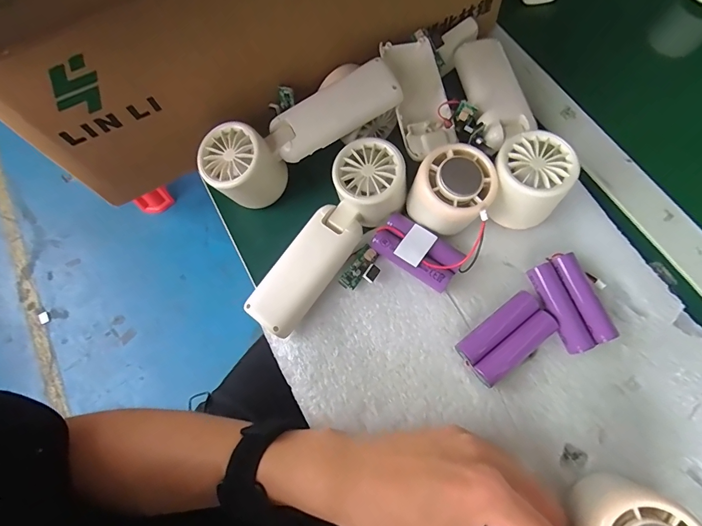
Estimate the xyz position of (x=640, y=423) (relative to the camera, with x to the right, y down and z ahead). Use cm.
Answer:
(19.6, 10.9, 26.4)

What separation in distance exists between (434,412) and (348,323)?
0.09 meters

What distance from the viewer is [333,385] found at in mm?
285

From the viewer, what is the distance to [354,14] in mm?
318

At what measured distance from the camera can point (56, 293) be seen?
1082 millimetres

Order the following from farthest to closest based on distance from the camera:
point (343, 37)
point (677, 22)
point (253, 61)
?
point (677, 22) → point (343, 37) → point (253, 61)

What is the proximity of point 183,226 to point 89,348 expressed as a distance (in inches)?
16.43

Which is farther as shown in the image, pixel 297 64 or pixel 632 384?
pixel 297 64

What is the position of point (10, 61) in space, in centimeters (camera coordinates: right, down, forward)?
(-18.3, -10.8, 20.9)

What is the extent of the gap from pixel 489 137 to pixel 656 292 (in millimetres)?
172

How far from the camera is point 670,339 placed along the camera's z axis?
279mm

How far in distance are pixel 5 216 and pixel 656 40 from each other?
166.9 cm

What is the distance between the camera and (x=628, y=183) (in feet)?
1.10

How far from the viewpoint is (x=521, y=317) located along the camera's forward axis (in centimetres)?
27.9

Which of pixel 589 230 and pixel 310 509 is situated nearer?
pixel 310 509

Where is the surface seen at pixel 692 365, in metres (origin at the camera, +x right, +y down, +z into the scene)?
(0.238, 0.071, 0.271)

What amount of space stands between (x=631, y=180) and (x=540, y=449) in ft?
0.78

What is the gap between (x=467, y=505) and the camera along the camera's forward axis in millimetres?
194

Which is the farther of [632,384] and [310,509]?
[632,384]

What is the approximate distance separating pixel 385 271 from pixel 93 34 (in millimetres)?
235

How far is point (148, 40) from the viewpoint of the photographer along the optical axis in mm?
233

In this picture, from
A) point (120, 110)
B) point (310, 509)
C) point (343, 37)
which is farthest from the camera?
point (343, 37)

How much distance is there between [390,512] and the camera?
203 millimetres
